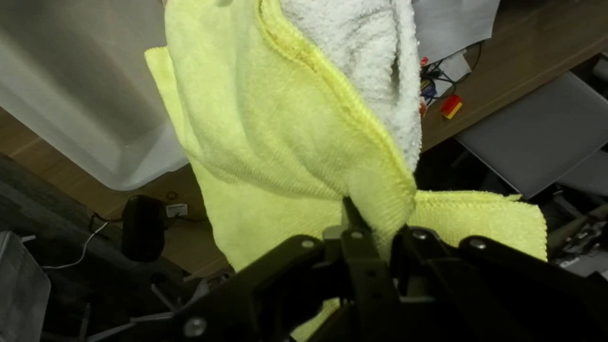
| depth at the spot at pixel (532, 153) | 133 centimetres. |
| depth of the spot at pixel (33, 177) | 166 centimetres. |
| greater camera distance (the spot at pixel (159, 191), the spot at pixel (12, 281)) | The spot at pixel (12, 281). |
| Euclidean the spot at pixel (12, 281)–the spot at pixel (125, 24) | 185 centimetres. |
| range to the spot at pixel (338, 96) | 12 centimetres. |
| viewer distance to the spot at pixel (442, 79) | 111 centimetres. |
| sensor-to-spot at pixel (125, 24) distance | 49 centimetres. |
